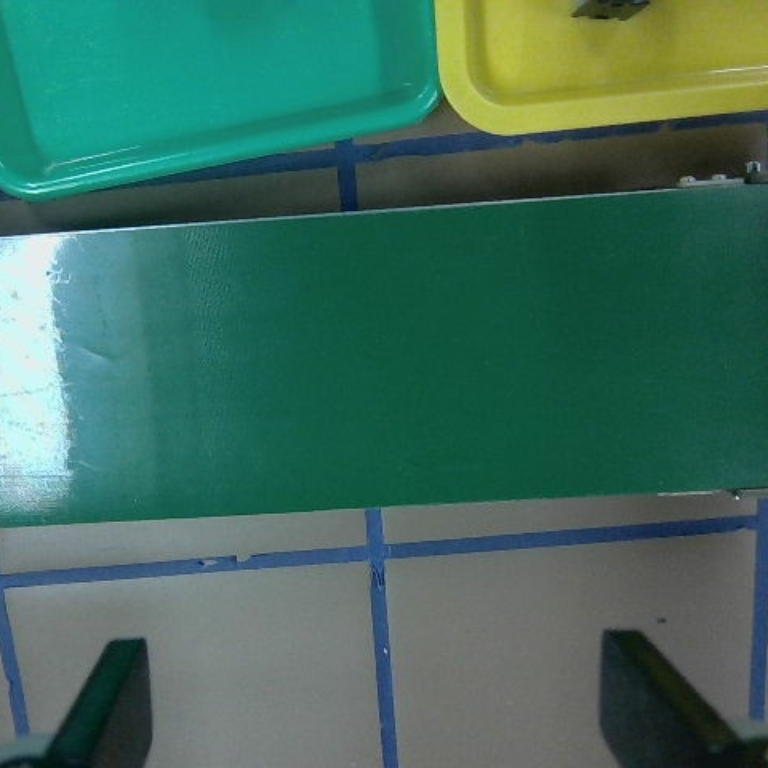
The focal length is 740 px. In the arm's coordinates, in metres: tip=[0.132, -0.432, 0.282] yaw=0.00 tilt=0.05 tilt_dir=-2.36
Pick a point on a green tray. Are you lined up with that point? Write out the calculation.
Green tray: at (96, 95)
Where the gripper would land: (355, 436)
Offset right in the picture ≈ -0.140 m
Offset up in the picture ≈ 0.181 m
Picture right, in the arm's axes = (cos(yaw), sin(yaw)) = (cos(0.00), sin(0.00)) = (1.000, 0.000)
Picture up, in the arm's axes = (-sin(yaw), cos(yaw)) = (0.000, 1.000)
Move = offset right · picture right + offset up · picture up = -0.140 · (1.000, 0.000) + 0.181 · (0.000, 1.000) = (-0.140, 0.181) m
Goal = tip + move = (0.132, -0.432) + (-0.140, 0.181) = (-0.008, -0.251) m
Distance to move = √((-0.140)² + 0.181²) = 0.229 m
Lined up (within 0.02 m)? 0.229 ≥ 0.02, so no
